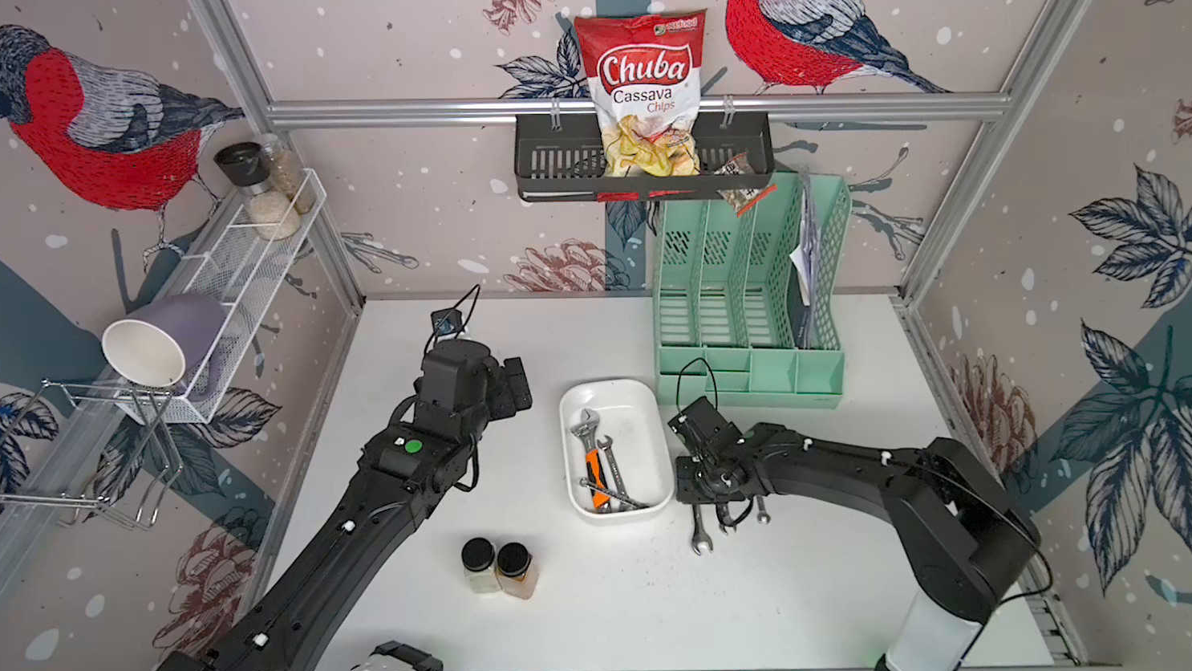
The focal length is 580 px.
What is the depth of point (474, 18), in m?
0.873
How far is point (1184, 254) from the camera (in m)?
0.683
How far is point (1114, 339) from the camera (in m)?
0.781
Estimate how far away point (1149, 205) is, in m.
0.722
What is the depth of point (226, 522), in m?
0.874
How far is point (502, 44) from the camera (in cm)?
90.5
